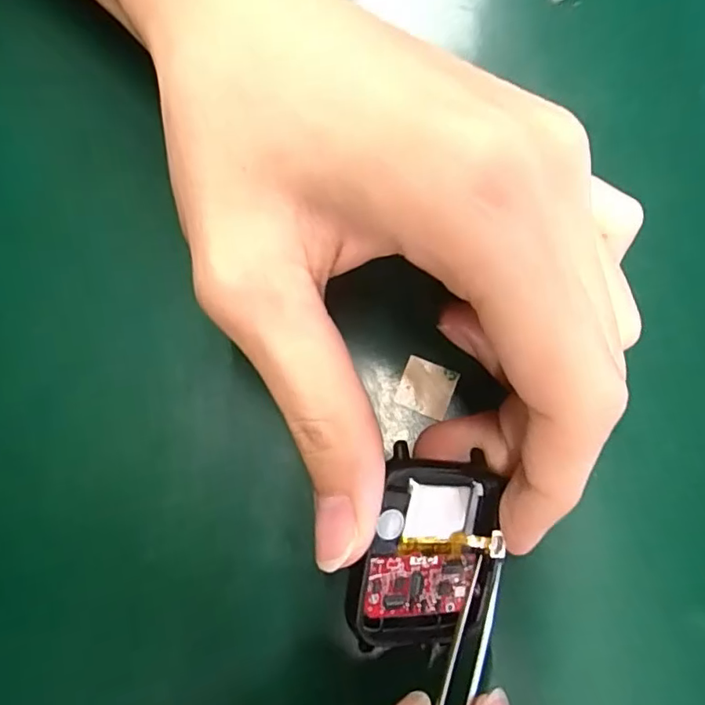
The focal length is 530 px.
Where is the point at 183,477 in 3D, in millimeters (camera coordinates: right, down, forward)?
(-47, 35, 152)

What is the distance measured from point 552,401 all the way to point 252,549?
92 millimetres

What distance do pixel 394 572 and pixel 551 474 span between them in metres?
0.045

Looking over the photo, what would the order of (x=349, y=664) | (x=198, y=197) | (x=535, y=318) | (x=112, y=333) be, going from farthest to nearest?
(x=112, y=333) > (x=349, y=664) > (x=198, y=197) > (x=535, y=318)

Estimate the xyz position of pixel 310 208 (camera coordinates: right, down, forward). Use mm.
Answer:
(-8, -29, 109)

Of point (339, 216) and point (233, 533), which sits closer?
point (339, 216)

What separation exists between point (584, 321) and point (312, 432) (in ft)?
0.194

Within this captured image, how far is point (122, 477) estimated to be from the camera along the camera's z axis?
0.152m

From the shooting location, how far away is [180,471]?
0.501 feet

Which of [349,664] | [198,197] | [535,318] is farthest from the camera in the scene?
[349,664]

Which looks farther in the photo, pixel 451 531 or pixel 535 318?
pixel 451 531

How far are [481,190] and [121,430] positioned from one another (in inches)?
4.76

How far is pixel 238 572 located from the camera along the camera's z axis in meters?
0.146

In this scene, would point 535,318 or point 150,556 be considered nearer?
point 535,318

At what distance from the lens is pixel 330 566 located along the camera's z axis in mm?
115

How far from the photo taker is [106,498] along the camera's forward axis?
151 millimetres

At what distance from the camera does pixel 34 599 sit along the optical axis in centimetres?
14.6

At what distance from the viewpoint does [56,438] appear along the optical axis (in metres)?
0.156

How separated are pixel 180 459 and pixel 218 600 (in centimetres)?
3.9

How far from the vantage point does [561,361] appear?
0.097 metres

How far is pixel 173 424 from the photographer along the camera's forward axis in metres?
0.156

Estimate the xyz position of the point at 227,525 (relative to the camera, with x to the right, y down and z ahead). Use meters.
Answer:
(-0.035, 0.048, 0.149)

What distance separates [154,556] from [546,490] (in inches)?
4.11
